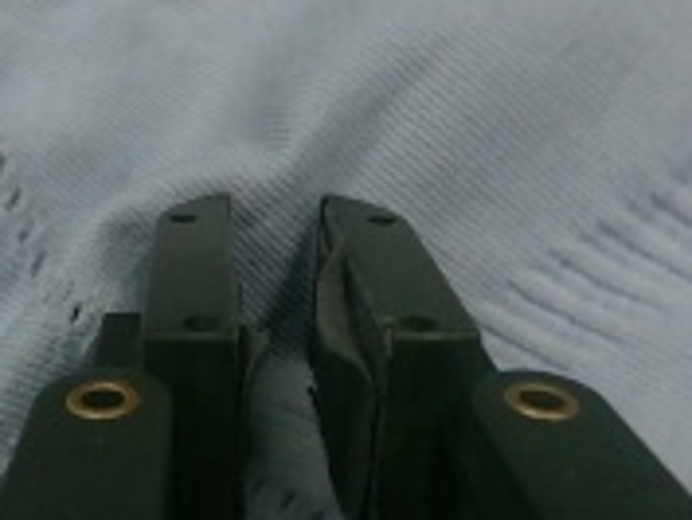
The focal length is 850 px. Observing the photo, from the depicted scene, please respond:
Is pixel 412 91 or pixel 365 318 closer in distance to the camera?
pixel 365 318

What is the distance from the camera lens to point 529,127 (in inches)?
4.50

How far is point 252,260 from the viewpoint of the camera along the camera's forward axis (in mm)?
104

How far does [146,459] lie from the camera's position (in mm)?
64

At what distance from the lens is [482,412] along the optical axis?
0.238 ft

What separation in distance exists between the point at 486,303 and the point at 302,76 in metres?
0.038

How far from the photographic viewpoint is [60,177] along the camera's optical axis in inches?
4.06

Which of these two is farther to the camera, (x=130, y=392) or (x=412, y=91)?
(x=412, y=91)

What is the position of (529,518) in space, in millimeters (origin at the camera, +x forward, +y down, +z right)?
(63, 19, 13)

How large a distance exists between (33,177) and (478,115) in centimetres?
5.7

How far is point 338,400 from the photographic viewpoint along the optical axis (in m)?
0.085

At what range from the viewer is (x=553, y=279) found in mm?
113

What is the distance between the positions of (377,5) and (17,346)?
67 mm

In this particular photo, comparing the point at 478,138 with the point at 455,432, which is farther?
the point at 478,138

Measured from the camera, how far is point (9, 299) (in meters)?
0.097

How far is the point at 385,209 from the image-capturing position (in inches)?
4.09

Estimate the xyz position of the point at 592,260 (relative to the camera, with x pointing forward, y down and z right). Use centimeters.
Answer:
(11.4, 0.0, 3.1)

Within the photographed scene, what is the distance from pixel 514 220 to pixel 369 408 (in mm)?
42

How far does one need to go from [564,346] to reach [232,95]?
0.174 ft

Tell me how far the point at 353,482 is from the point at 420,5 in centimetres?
6.7

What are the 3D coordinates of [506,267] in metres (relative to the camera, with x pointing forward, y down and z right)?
(0.112, 0.001, 0.020)
